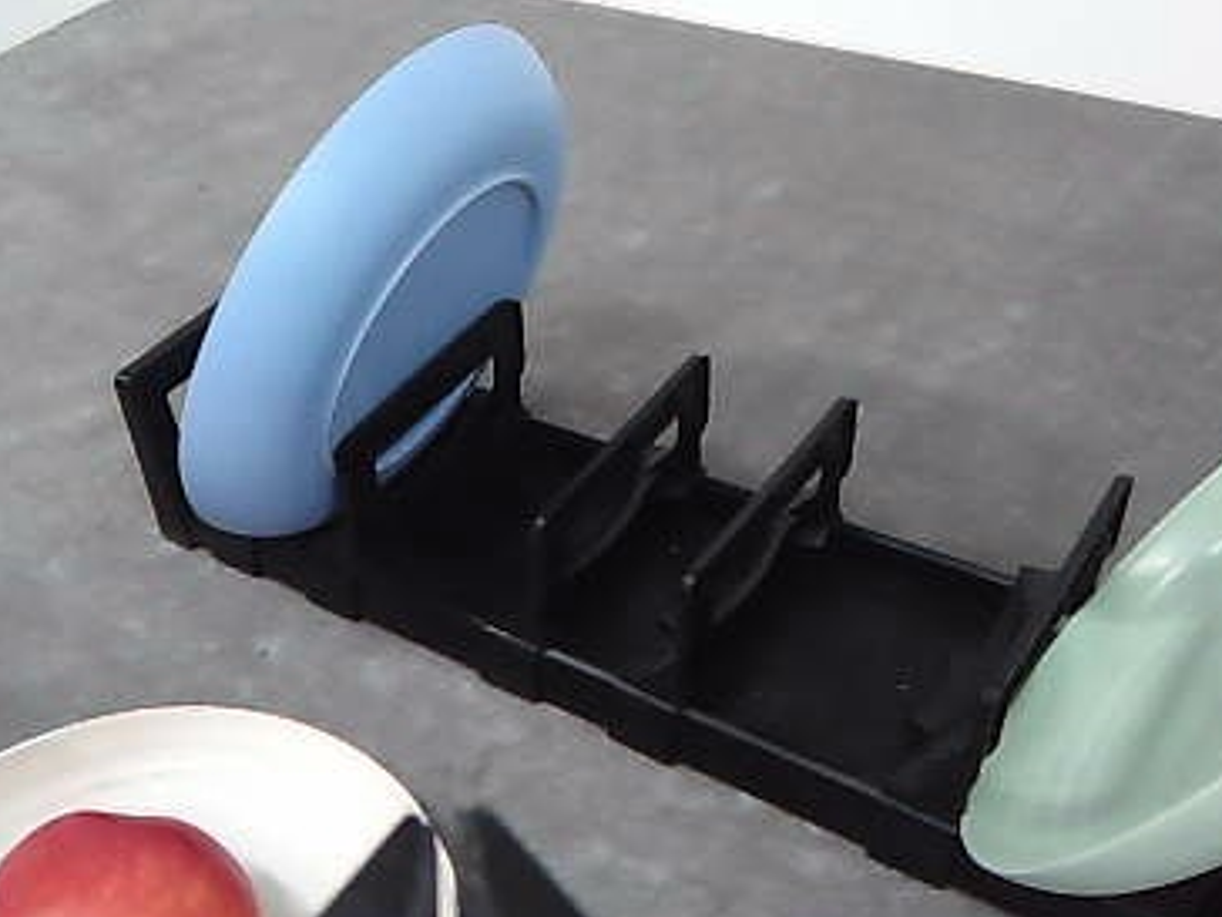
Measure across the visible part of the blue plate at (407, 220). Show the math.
True span ≈ 18.3 cm
Opposite edges: (186, 486), (547, 74)
Span in pixels = √((547 - 186)² + (486 - 74)²) = 548 px
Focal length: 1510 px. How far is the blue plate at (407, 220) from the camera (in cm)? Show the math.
Distance from the camera = focal length · true span / span in pixels = 1510 · 18.3 / 548 = 50.4 cm
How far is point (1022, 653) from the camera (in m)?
0.441
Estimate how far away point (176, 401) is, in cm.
57.4
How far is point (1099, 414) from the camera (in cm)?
59.0
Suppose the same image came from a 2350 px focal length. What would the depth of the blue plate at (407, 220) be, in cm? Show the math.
Distance from the camera = focal length · true span / span in pixels = 2350 · 18.3 / 548 = 78.5 cm
